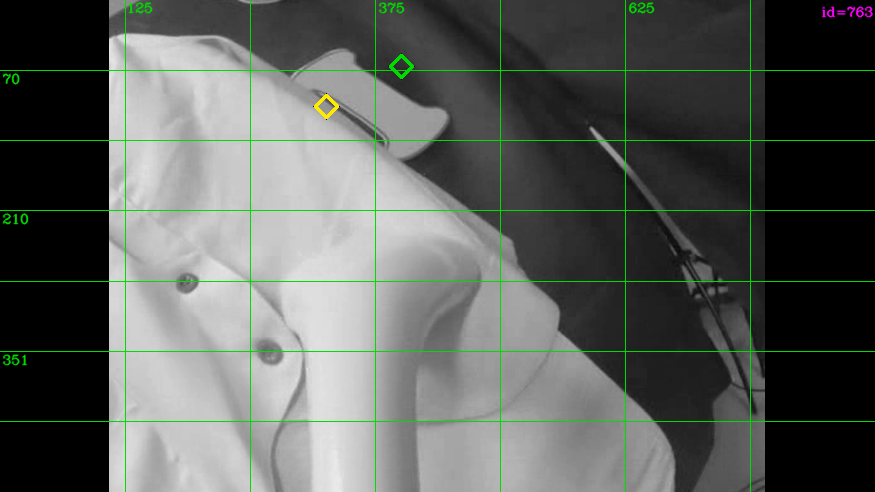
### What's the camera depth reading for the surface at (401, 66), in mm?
729

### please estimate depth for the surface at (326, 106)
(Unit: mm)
287

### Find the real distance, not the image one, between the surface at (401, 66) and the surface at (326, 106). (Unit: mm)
523

